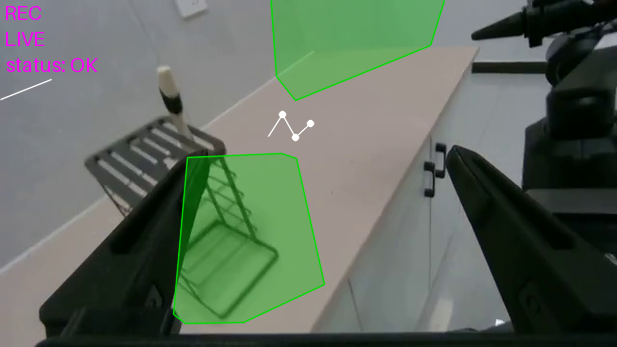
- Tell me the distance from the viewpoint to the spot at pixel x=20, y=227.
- About 59.0 cm from the camera.
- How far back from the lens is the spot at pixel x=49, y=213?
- Close to 62.8 cm.
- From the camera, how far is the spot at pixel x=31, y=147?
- It's about 59.9 cm away.
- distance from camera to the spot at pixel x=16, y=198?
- 58.5 cm from the camera.
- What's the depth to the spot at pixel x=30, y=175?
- It's roughly 60.0 cm from the lens.
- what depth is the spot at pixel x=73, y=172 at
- Depth: 66.1 cm.
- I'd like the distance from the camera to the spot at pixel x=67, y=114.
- 64.7 cm, roughly.
